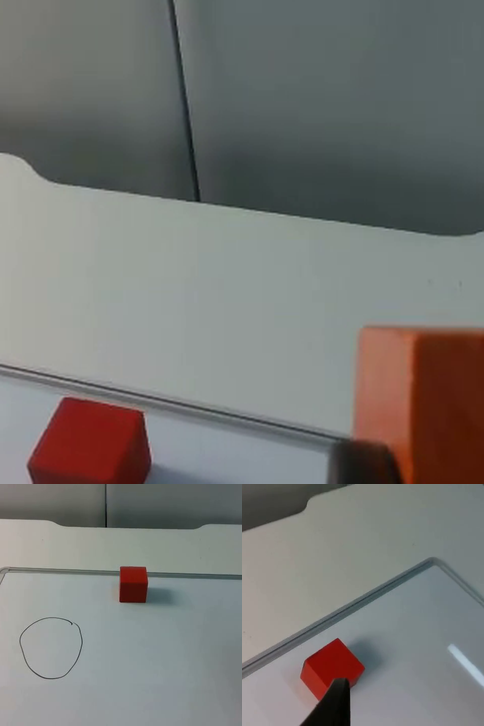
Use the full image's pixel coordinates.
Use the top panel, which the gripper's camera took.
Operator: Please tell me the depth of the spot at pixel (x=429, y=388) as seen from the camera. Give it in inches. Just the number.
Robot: 4.1
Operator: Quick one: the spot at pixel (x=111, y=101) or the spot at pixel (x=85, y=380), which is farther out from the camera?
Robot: spot at pixel (x=111, y=101)
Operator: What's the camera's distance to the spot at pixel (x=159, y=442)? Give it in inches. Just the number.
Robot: 23.2
